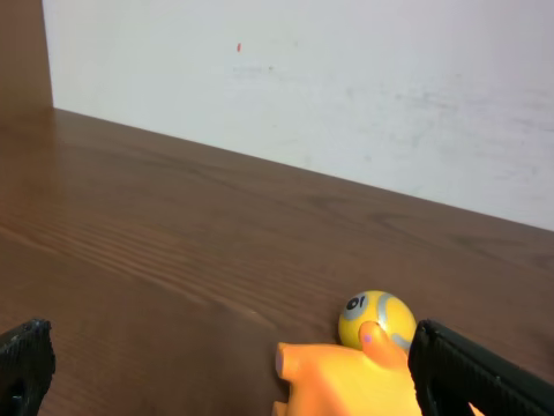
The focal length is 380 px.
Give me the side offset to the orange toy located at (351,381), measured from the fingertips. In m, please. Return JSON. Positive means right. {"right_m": 0.071}
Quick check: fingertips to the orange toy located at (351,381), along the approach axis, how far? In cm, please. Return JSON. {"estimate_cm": 7.7}
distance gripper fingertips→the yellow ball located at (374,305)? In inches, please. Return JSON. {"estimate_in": 8.7}
